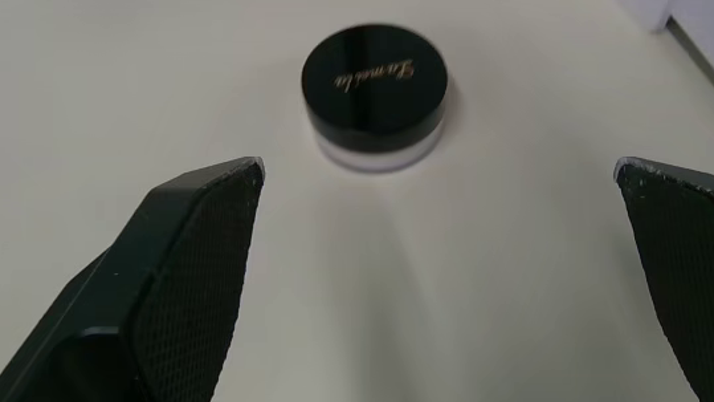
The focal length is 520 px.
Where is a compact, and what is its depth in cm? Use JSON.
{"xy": [375, 78], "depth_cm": 18.7}
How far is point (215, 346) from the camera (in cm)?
7.6
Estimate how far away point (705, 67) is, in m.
0.226
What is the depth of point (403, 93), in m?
0.183
